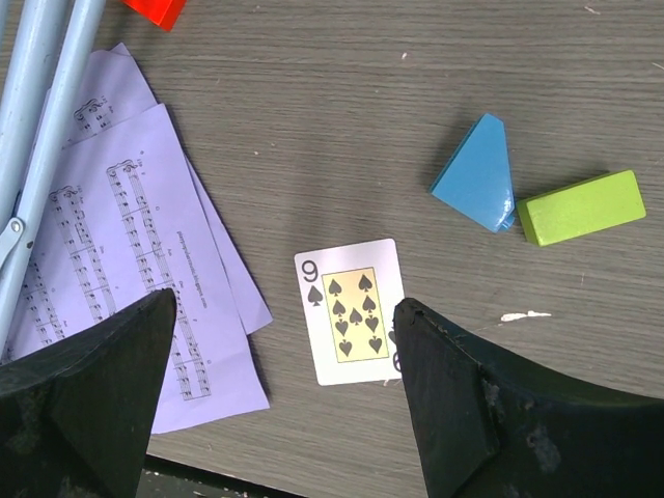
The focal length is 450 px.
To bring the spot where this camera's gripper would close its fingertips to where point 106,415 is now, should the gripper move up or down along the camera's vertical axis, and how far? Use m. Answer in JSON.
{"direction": "down", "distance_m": 0.018}

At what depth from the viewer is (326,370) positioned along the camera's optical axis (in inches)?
11.46

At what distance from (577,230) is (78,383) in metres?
0.236

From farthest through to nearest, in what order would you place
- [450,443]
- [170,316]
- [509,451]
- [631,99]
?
[631,99], [170,316], [450,443], [509,451]

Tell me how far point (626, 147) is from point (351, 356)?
19.2cm

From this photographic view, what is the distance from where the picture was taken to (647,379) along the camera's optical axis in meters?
0.267

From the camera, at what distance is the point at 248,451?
308 millimetres

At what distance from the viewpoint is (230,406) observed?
301 millimetres

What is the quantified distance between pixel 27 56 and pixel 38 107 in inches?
1.07

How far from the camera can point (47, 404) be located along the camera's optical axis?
0.220 feet

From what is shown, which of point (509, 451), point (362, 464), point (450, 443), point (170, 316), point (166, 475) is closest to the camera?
point (509, 451)

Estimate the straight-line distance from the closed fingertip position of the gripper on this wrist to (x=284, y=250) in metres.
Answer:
0.138

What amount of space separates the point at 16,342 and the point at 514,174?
369mm

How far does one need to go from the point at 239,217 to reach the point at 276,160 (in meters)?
0.044

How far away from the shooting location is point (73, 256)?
30.5cm

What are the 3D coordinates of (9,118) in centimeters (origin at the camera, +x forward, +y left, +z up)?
(22.8, 17.6, 7.1)

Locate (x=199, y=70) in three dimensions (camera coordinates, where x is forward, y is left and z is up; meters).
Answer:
(0.277, 0.084, 0.113)

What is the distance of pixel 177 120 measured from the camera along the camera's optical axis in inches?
11.15

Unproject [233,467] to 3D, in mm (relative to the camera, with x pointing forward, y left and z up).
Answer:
(311, 70, -155)

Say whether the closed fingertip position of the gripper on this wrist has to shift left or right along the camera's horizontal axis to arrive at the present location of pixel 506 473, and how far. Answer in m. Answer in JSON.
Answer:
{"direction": "right", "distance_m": 0.045}

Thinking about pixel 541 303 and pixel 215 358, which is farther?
pixel 215 358

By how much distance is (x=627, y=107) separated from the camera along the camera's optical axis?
25.0 centimetres

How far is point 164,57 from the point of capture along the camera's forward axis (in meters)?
0.279

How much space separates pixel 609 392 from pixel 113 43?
0.322 metres

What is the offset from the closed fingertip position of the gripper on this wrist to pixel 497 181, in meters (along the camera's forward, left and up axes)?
(0.083, -0.099, 0.051)

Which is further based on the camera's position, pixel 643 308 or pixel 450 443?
pixel 643 308
